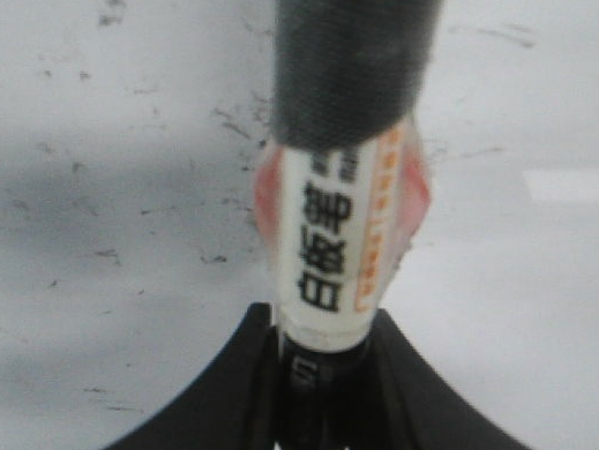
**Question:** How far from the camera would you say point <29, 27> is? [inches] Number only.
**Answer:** 4.4

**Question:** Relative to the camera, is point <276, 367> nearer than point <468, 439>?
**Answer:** no

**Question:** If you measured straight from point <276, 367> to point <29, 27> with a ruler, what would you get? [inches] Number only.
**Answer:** 3.2

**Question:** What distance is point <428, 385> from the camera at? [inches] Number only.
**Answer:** 3.5

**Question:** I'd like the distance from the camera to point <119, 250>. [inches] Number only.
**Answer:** 6.0

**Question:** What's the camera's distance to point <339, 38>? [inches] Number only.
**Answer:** 2.7

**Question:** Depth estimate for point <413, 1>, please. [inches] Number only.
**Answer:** 2.7

